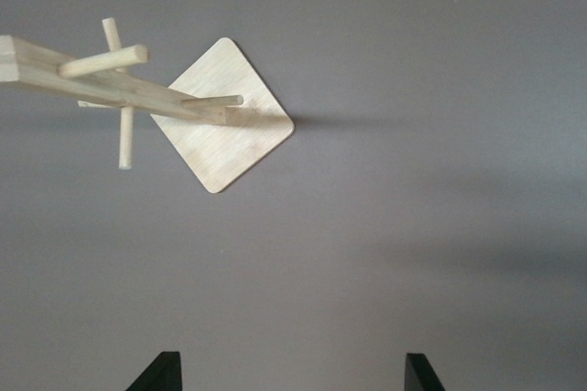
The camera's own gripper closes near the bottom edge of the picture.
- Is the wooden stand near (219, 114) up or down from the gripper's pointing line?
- Up.
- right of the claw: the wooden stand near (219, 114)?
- Nope.
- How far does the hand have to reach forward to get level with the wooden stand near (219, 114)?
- ~14.2 inches.
